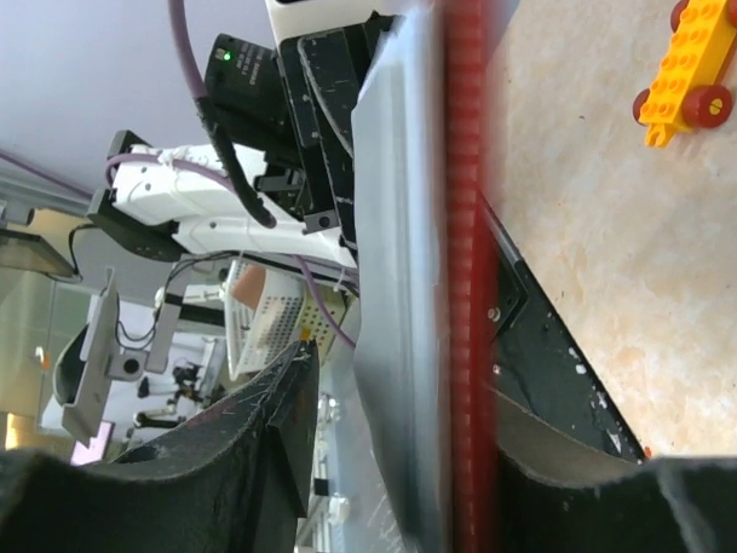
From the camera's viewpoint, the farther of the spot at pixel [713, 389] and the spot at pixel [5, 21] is the spot at pixel [5, 21].
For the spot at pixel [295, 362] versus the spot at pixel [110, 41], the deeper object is the spot at pixel [110, 41].
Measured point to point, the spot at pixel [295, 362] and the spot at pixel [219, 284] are 137.4 cm apart.
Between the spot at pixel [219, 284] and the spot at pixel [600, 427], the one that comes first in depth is the spot at pixel [600, 427].
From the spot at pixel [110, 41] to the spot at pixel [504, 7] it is 51.3 cm.
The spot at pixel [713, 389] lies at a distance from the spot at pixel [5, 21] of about 82.9 cm.
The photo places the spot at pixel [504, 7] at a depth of 68.5 cm.
